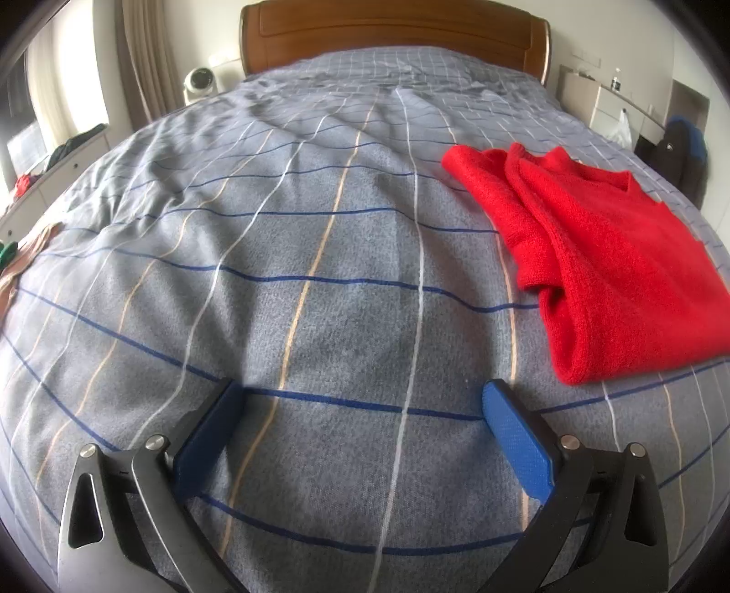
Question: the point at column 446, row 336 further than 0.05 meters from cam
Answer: yes

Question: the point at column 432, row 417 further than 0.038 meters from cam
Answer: yes

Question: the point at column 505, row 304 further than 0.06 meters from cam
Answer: yes

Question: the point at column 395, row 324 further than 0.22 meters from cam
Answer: no

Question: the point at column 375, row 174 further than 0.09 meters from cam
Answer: yes

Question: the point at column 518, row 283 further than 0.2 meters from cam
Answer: no

